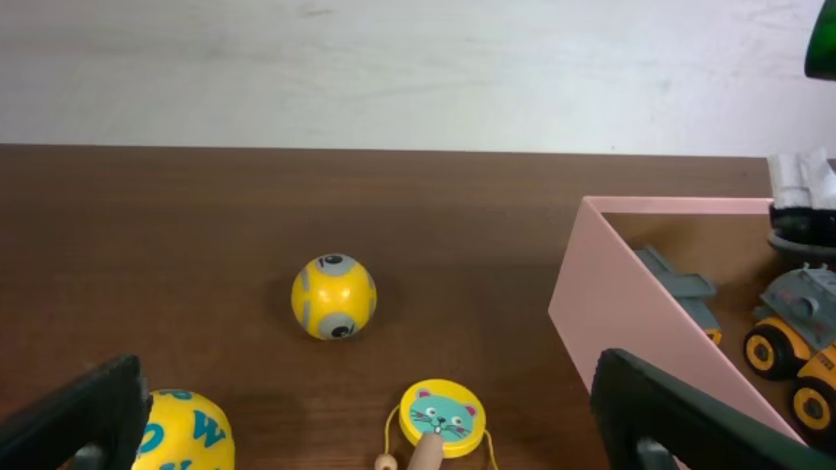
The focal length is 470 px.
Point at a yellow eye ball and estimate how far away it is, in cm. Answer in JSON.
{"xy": [333, 297], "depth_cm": 30.5}
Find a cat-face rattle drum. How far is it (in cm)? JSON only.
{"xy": [441, 415], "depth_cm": 27.1}
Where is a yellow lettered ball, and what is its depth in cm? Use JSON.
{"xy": [188, 434], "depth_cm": 20.9}
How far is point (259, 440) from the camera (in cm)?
26.4
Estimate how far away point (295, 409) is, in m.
0.282
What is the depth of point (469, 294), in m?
0.382
